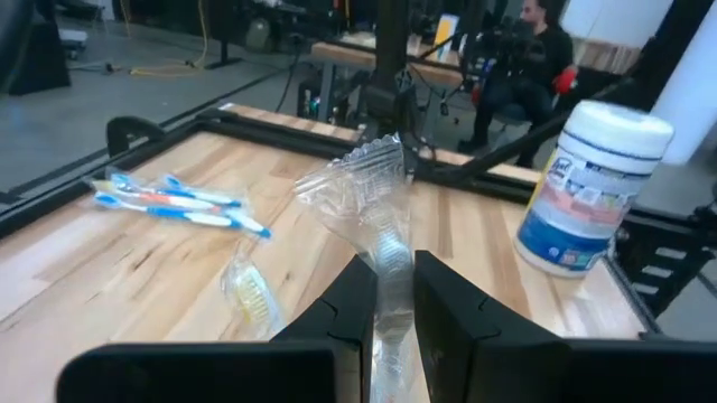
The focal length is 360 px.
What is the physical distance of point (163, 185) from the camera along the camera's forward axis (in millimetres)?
520

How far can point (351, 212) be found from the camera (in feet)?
0.36

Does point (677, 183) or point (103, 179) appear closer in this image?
point (103, 179)

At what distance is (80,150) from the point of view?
2.23 meters

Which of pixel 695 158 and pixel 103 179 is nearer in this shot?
pixel 103 179

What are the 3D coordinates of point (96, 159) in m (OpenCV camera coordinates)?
(-1.582, -0.272, 2.154)

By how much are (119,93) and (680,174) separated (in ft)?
17.55

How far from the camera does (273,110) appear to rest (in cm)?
332.5

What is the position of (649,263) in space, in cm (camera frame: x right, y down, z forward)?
(52.3, 10.7, 65.1)

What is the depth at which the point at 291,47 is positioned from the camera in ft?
15.99

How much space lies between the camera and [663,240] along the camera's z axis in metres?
0.63

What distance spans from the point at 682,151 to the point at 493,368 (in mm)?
5247

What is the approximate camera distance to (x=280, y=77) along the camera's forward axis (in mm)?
4267

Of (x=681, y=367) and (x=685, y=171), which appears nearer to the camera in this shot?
(x=681, y=367)

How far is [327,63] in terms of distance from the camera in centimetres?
184.9

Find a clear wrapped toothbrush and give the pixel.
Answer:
(375, 213)

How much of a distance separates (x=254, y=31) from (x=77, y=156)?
333.3 cm

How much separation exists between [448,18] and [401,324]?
2.66 metres
